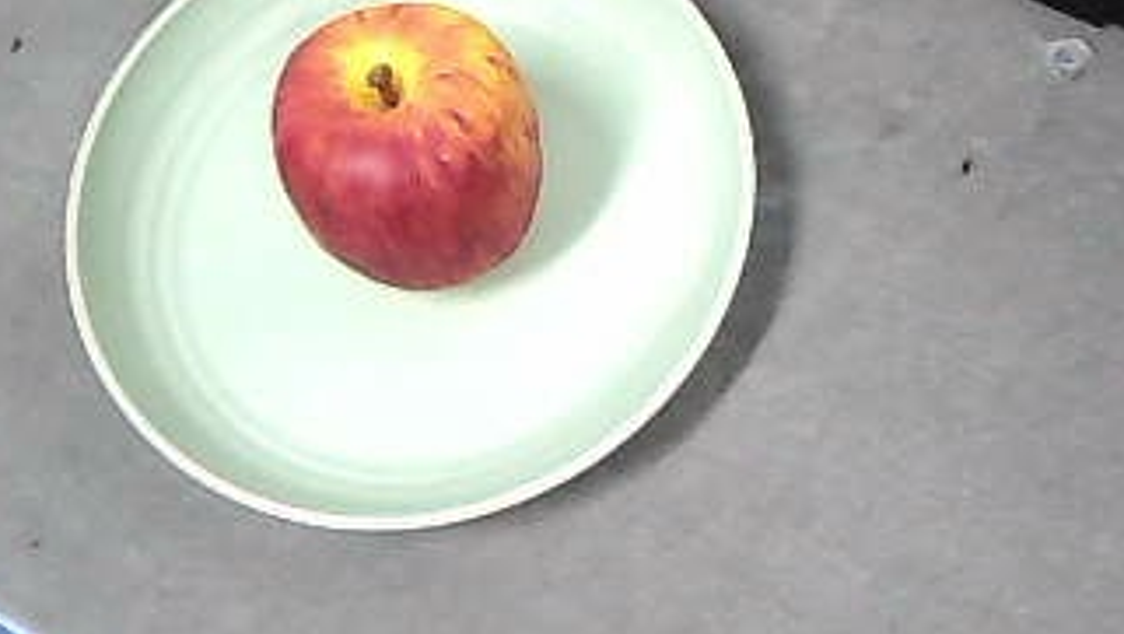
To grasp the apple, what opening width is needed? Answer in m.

~0.070m.

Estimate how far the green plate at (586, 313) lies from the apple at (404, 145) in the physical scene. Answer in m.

~0.079m.

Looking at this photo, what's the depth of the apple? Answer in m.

~0.399m.

